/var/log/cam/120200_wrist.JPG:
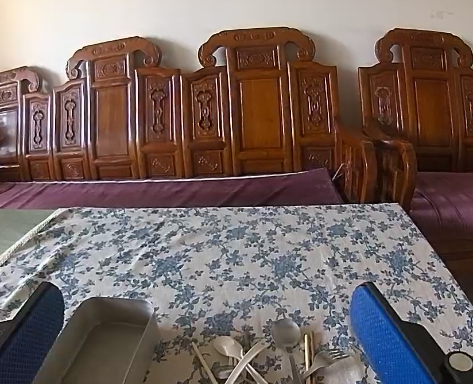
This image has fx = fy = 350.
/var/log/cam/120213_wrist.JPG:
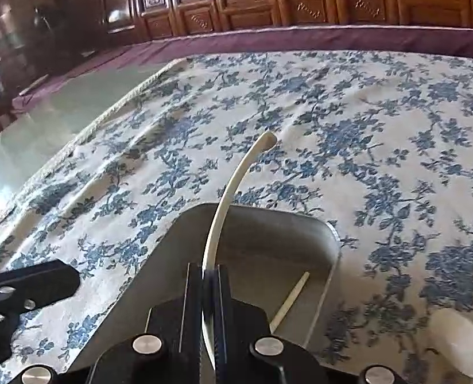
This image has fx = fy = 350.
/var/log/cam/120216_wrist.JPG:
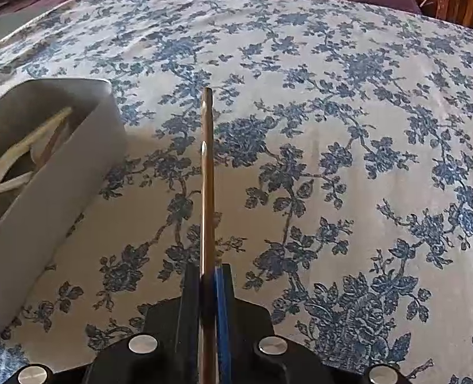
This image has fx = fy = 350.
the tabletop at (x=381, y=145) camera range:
27.5 cm
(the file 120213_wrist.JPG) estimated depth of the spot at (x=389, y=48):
85.8 cm
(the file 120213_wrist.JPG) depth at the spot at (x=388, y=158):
34.3 cm
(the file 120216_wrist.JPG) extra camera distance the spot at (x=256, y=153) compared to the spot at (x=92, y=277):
7.3 cm
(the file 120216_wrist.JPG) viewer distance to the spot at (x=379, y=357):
16.0 cm
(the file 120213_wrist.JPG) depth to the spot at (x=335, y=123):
41.4 cm
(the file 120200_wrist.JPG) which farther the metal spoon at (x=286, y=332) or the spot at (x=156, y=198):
the spot at (x=156, y=198)
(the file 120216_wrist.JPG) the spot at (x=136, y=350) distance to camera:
7.4 cm
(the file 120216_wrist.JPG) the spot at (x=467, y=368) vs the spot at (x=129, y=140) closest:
the spot at (x=467, y=368)
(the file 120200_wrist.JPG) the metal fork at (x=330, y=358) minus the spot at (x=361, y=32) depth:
-101.2 cm
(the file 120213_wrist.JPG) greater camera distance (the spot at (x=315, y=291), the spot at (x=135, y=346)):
the spot at (x=315, y=291)
